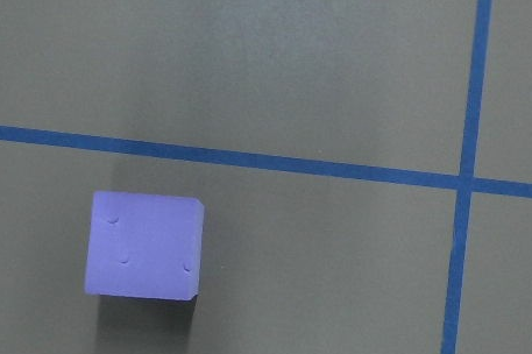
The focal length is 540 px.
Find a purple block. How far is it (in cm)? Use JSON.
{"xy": [143, 246], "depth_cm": 30.8}
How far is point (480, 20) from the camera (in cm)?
37.9
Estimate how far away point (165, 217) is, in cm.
30.9
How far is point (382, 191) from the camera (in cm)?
37.3
